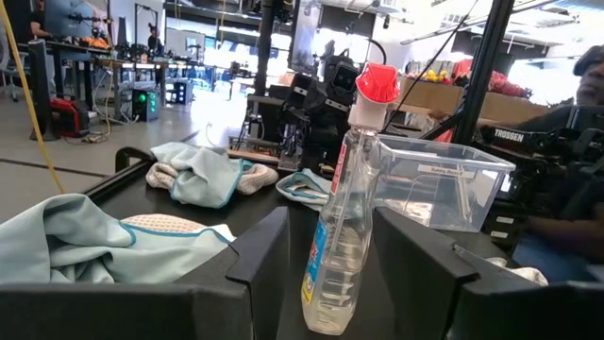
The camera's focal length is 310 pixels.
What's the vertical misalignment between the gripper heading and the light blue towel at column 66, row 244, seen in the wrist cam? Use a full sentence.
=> The TCP, moving up or down in the tool frame to center on the light blue towel at column 66, row 244, needs to go 0.120 m down.
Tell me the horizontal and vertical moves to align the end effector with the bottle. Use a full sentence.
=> To face the bottle head-on, the hand should translate 0.024 m right and 0.091 m down.
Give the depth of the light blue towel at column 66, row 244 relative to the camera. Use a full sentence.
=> Relative to the camera, the light blue towel at column 66, row 244 sits at a depth of 0.312 m.
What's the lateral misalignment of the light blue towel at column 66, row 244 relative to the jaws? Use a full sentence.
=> The left-right offset of the light blue towel at column 66, row 244 with respect to the end effector is 0.256 m left.
